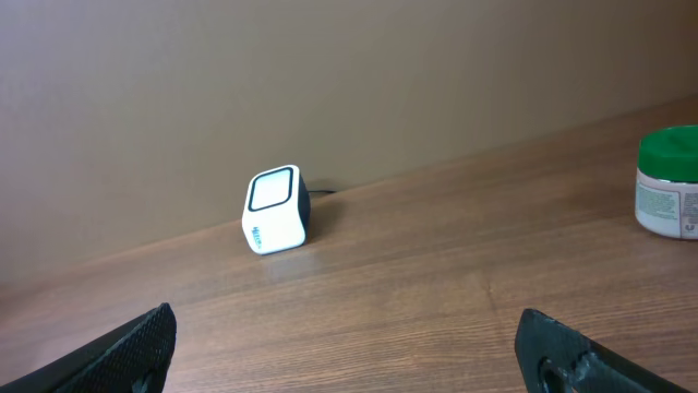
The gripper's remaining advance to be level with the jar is 8 in.
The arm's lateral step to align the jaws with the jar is 11 in right.
